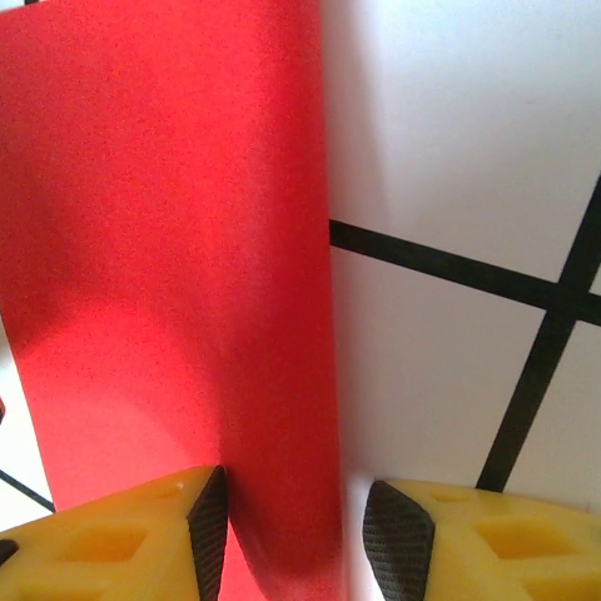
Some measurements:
- Find the offset of the red sheet at x=139, y=140 from the fingertip point, expressed in the gripper frame.
- 2.8 centimetres left, 6.1 centimetres up and 1.4 centimetres forward, gripper frame.
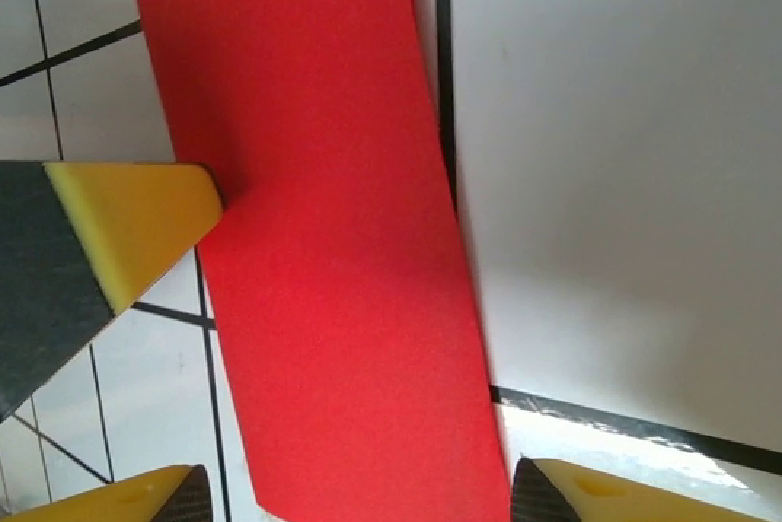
- Find the offset of the red sheet at x=280, y=25 from the fingertip point, expressed in the gripper frame.
- 2.0 centimetres left, 6.5 centimetres up and 8.8 centimetres forward, gripper frame.
